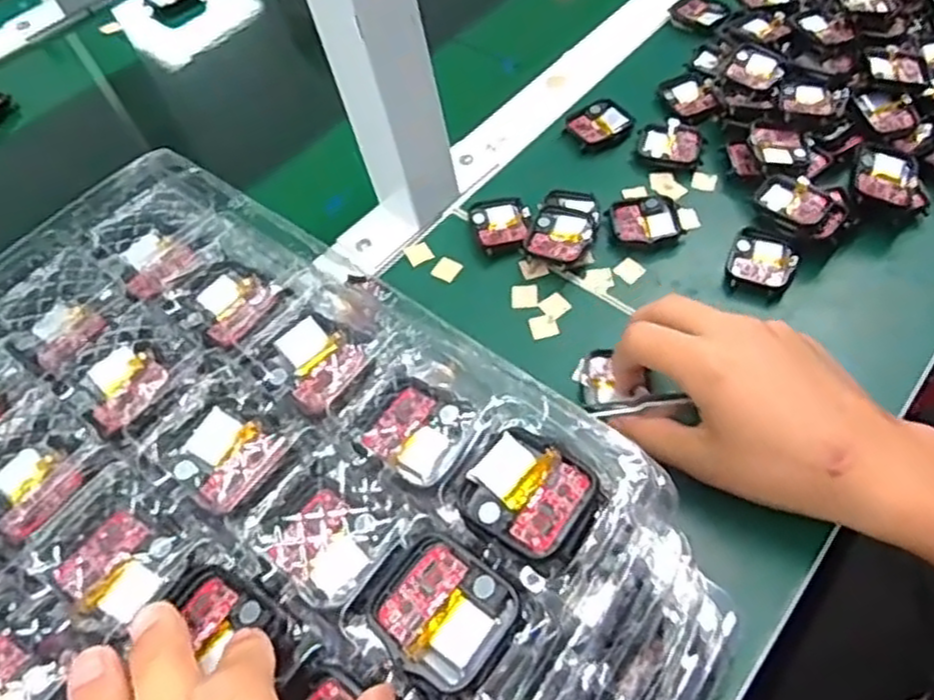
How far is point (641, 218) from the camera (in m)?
0.472
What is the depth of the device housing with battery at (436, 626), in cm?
23.5
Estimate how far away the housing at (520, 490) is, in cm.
25.3
